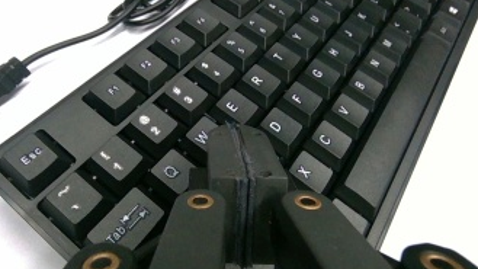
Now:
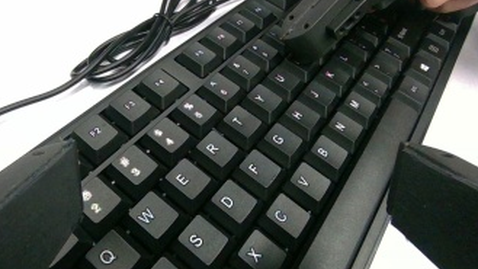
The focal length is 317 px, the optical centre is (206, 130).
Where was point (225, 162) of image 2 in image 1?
[270, 92]
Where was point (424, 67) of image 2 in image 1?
[453, 10]
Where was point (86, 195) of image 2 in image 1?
[144, 119]
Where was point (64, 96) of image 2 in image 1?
[103, 39]
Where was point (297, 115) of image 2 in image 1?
[333, 52]
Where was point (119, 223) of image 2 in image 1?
[176, 145]
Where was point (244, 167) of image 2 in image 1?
[288, 97]
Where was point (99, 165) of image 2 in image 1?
[152, 94]
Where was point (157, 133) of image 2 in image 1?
[204, 65]
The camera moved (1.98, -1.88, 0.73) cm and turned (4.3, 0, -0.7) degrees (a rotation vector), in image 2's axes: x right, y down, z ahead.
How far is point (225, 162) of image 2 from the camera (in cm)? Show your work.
In image 1: (270, 92)
Lens distortion: small
With the camera's turn undone = (270, 92) rotated by (-4.3, 0, 0.7) degrees = (270, 117)
Shift in x = 270 - 225 = 45 px
Pixels from centre = 270 - 206 = 64 px
Depth = (focal length * move right - pixels from centre * move ahead) / shift = (317 * 1.98 - 64 * 0.73) / 45 = (627.66 - 46.72) / 45 = 580.94 / 45 = 12.9 cm
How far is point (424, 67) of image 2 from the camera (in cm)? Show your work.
In image 1: (453, 10)
Lens distortion: small
With the camera's turn undone = (453, 10) rotated by (-4.3, 0, 0.7) degrees = (448, 39)
Shift in y = 39 - 67 = -28 px
Pixels from centre = 39 - 130 = -91 px
Depth = (focal length * move down - pixels from centre * move ahead) / shift = (317 * (-1.88) - (-91) * 0.73) / (-28) = (-595.96 - (-66.43)) / (-28) = -529.53 / (-28) = 18.9 cm
